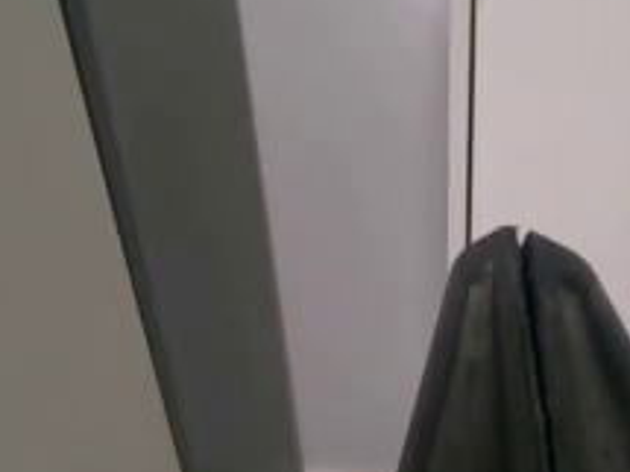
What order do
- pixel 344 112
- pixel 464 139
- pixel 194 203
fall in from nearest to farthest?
pixel 464 139 → pixel 194 203 → pixel 344 112

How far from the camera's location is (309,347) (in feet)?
2.879

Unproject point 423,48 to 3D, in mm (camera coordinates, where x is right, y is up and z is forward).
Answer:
(78, 131, 690)

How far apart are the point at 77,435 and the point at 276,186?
265mm

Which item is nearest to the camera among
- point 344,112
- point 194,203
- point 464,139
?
point 464,139

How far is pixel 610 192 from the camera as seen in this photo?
43.8 cm

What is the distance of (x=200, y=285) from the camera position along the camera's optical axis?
60.4 centimetres

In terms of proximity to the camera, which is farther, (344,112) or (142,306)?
(344,112)

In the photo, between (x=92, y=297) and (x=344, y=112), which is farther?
(x=344, y=112)

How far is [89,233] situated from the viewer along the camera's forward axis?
0.496 metres

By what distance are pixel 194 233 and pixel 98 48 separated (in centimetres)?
16.9

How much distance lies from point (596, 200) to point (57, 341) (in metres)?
0.299

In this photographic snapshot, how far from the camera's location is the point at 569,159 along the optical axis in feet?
1.408

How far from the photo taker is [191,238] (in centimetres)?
58.1

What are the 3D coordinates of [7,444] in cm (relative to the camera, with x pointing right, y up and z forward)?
(-18.5, -12.8, 61.1)

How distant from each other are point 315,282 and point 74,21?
43.2 centimetres

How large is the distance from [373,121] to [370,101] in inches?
0.67

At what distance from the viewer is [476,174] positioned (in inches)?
17.27

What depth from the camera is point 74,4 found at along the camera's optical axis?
16.81 inches

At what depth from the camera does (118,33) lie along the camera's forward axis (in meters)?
0.465

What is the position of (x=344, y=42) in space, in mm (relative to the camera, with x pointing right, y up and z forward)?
(23, 135, 696)

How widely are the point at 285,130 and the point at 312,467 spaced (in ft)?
1.284

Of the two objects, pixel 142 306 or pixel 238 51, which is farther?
pixel 238 51
